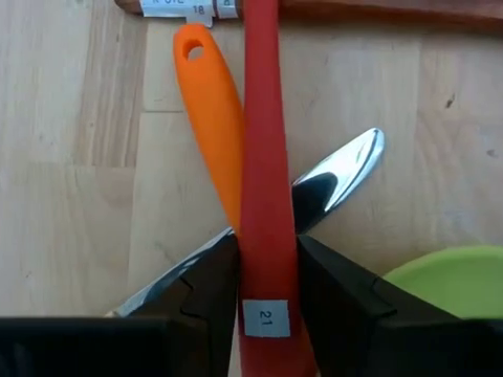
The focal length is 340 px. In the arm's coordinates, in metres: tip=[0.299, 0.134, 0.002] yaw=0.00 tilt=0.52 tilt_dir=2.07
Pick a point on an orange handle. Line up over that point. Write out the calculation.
Orange handle: pixel (210, 116)
Spot straight below the gripper: (263, 248)
Gap right in the picture: about -0.015 m
Gap up in the picture: about 0.042 m
Picture right, in the arm's axes = (cos(yaw), sin(yaw)) = (cos(0.00), sin(0.00)) = (1.000, 0.000)
Picture up, in the arm's axes = (-sin(yaw), cos(yaw)) = (0.000, 1.000)
Move = gap right * picture right + gap up * picture up = -0.015 * (1.000, 0.000) + 0.042 * (0.000, 1.000) = (-0.015, 0.042) m
New position = tip + move = (0.299, 0.134) + (-0.015, 0.042) = (0.284, 0.176) m
Length of the move = sqrt((-0.015)^2 + 0.042^2) = 0.045 m
Lined up before the move (within 0.02 m)? 0.045 >= 0.02, so no
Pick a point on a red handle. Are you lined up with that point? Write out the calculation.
Red handle: pixel (266, 178)
Spot straight below the gripper: (263, 248)
Gap right in the picture: about 0.004 m
Gap up in the picture: about 0.021 m
Picture right, in the arm's axes = (cos(yaw), sin(yaw)) = (cos(0.00), sin(0.00)) = (1.000, 0.000)
Picture up, in the arm's axes = (-sin(yaw), cos(yaw)) = (0.000, 1.000)
Move = gap right * picture right + gap up * picture up = 0.004 * (1.000, 0.000) + 0.021 * (0.000, 1.000) = (0.004, 0.021) m
New position = tip + move = (0.299, 0.134) + (0.004, 0.021) = (0.303, 0.155) m
Length of the move = sqrt(0.004^2 + 0.021^2) = 0.021 m
Lined up (within 0.02 m)? 0.021 >= 0.02, so no
